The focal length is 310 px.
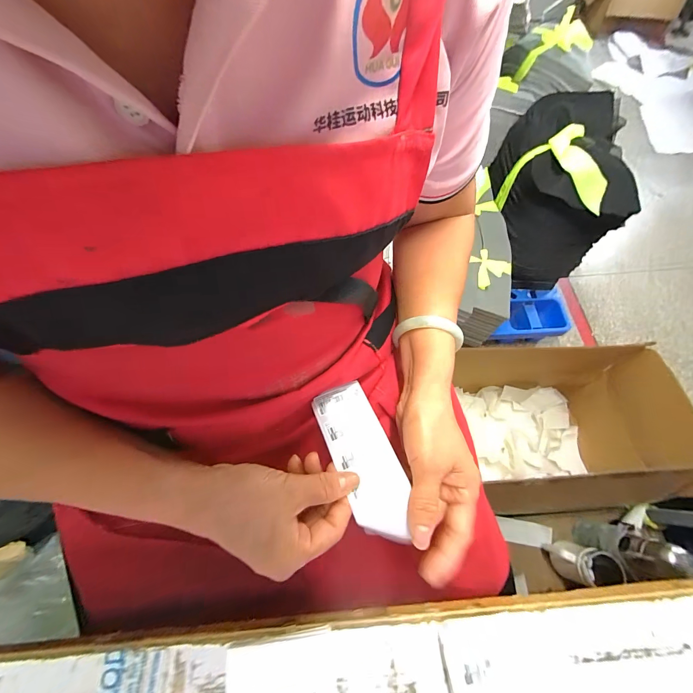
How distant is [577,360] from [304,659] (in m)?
0.978

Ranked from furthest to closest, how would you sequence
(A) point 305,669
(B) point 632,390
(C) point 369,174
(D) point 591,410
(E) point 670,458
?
(D) point 591,410
(B) point 632,390
(E) point 670,458
(A) point 305,669
(C) point 369,174

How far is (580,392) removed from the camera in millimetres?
943

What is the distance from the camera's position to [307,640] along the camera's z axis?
0.237 metres

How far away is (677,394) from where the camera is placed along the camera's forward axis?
67.5 centimetres

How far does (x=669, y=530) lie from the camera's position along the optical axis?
759 mm

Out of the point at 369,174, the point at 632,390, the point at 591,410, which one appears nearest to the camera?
the point at 369,174

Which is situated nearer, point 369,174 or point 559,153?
point 369,174

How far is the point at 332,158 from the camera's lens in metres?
0.156

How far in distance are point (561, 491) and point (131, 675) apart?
116.8 centimetres

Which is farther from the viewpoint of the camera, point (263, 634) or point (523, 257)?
point (523, 257)

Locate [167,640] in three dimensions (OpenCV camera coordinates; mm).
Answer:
(-140, 230, 240)

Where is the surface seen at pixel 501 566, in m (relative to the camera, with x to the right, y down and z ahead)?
(0.165, 0.234, 0.325)

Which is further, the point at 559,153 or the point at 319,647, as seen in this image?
the point at 559,153

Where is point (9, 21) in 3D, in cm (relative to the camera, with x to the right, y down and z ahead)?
(-10.0, -9.7, 9.1)

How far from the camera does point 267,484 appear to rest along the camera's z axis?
220 mm

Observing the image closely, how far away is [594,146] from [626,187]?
13.3 cm

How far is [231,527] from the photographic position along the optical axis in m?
0.200

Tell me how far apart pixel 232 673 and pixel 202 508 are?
0.132 metres

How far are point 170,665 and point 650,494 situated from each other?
103.6 cm

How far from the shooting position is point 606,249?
1.405 metres

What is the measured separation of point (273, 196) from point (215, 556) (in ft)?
1.553

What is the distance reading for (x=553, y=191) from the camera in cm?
77.0
